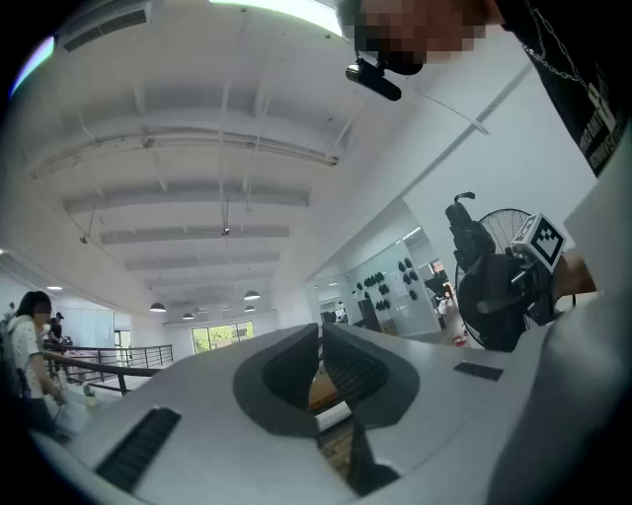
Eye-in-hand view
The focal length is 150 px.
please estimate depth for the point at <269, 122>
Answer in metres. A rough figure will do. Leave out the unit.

1.4

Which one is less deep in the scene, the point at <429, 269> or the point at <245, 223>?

point at <245, 223>

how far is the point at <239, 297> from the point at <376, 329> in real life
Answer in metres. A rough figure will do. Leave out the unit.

6.7

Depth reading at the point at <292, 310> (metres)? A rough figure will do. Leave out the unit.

5.2

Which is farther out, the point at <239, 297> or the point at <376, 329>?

point at <239, 297>

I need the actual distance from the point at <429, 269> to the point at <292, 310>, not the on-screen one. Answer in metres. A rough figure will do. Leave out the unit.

6.1

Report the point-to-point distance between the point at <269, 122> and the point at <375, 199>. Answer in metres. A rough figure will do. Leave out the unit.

1.6

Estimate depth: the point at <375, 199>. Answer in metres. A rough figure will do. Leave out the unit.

1.7

